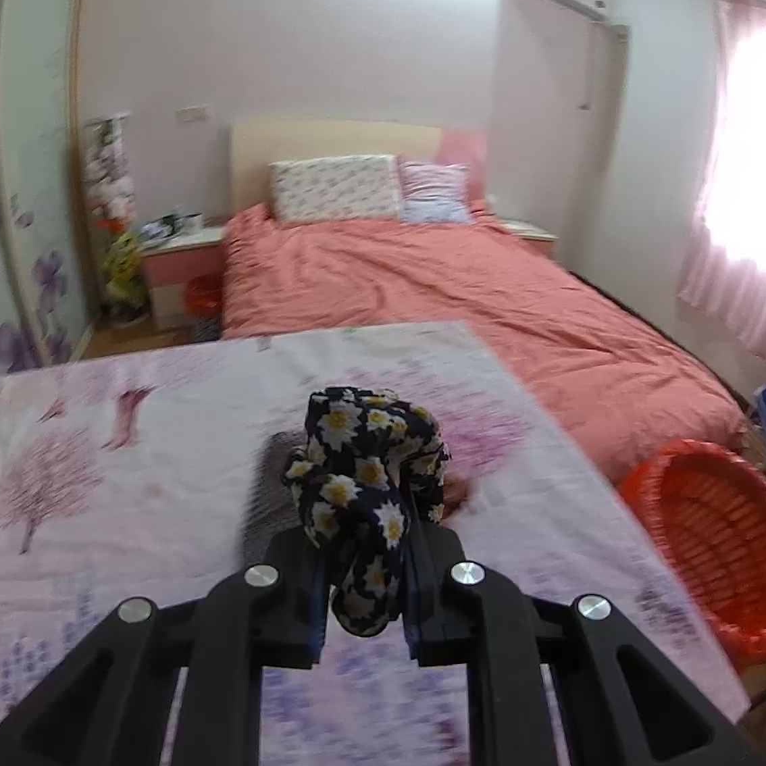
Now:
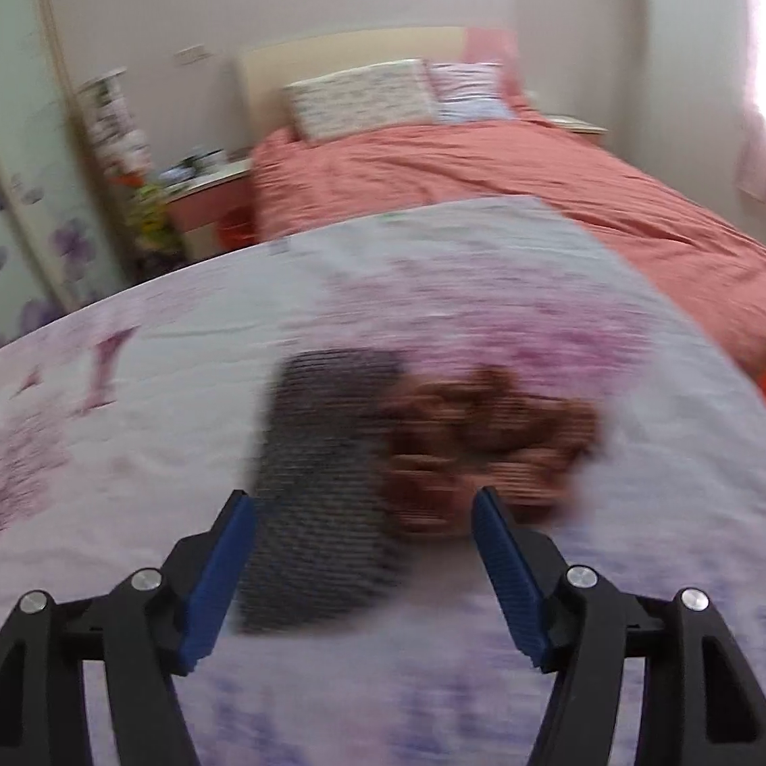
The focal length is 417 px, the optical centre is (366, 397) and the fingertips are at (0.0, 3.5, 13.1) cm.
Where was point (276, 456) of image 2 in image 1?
[268, 495]
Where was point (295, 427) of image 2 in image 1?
[280, 479]
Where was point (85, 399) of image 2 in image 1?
[113, 437]
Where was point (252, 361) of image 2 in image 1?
[249, 431]
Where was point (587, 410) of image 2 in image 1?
[464, 483]
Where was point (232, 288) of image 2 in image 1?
[230, 372]
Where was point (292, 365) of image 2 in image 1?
[277, 439]
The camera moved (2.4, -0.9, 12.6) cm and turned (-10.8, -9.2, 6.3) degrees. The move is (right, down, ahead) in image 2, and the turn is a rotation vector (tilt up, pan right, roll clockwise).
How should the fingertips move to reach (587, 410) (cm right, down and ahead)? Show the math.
In image 1: (464, 483)
Lens distortion: too large to triangulate
Depth ≈ 15.3 cm
Right of the camera ≈ 9.0 cm
Down from the camera ≈ 0.5 cm
From the fingertips = (right, down, depth) - fingertips = (9.0, 0.5, 15.3) - (0.0, 3.5, 13.1) = (9.0, -3.0, 2.2) cm
Would the fingertips close on that exact spot? no
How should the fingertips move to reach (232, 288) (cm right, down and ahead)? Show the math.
In image 1: (230, 372)
Lens distortion: small
Corrected for the turn = (230, 372) rotated by (10.8, 9.2, -6.3) degrees = (292, 305)
Parallax in x = 292 - 232 = 60 px
Pixels from centre = 292 - 366 = -74 px
Depth = (focal length × move right - pixels from centre × move ahead) / parallax = (417 × 2.4 - (-74) × 12.6) / 60 = (1000.8 - (-932.4)) / 60 = 1933.2 / 60 = 32.2 cm
Right of the camera ≈ -11.0 cm
Down from the camera ≈ -9.0 cm
From the fingertips = (right, down, depth) - fingertips = (-11.0, -9.0, 32.2) - (0.0, 3.5, 13.1) = (-11.0, -12.5, 19.1) cm
Would the fingertips close on that exact spot? no
